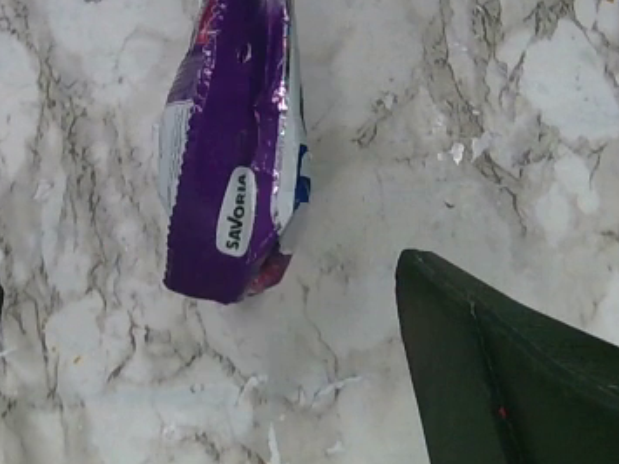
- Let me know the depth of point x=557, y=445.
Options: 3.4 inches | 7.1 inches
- 3.4 inches
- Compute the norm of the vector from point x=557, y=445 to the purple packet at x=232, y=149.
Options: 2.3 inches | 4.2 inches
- 4.2 inches
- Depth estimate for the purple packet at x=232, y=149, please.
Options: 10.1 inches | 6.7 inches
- 6.7 inches
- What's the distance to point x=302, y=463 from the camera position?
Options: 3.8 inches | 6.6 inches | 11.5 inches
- 11.5 inches
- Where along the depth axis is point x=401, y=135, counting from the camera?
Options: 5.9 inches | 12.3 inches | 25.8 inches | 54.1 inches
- 12.3 inches
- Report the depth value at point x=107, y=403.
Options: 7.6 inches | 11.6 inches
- 11.6 inches
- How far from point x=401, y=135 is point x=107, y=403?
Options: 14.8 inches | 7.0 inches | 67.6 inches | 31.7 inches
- 7.0 inches
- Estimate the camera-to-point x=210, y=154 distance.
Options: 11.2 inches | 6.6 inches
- 6.6 inches
